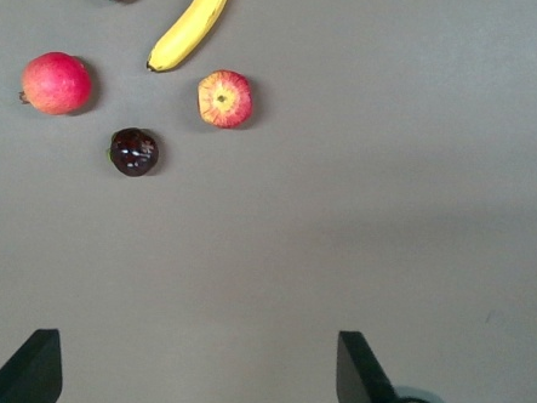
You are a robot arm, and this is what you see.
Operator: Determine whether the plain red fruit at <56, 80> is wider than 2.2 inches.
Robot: yes
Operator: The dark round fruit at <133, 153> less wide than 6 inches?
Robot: yes
